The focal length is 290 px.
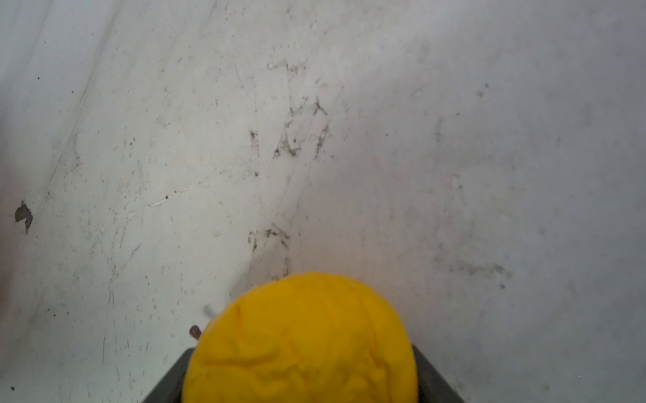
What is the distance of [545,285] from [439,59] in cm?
7.8

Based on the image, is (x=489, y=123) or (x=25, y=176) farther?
(x=25, y=176)

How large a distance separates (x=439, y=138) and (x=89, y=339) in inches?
9.09

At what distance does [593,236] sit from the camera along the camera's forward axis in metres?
0.09

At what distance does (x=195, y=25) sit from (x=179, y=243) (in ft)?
0.36

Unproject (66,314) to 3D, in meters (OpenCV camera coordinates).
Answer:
(-0.179, 0.073, 0.185)

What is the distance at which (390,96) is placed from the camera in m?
0.11

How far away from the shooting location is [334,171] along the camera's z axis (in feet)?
0.39

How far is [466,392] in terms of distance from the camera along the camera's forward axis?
10.1cm

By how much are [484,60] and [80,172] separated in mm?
240

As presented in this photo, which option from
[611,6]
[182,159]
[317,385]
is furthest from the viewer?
[182,159]

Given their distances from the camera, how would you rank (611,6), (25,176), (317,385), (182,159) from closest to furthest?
(317,385), (611,6), (182,159), (25,176)

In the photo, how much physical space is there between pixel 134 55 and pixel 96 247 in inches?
4.65

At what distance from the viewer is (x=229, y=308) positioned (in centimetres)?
8.1

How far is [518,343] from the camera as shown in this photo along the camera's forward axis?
97 mm

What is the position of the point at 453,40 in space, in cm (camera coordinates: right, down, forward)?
(4.6, -5.4, 10.7)

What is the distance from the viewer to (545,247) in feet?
0.31

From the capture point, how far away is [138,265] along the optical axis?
0.524 feet

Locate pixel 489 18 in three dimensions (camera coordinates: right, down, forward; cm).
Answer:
(5.6, -5.8, 10.3)

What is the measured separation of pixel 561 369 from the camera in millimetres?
93

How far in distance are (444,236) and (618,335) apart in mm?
49

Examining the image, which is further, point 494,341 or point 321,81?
point 321,81
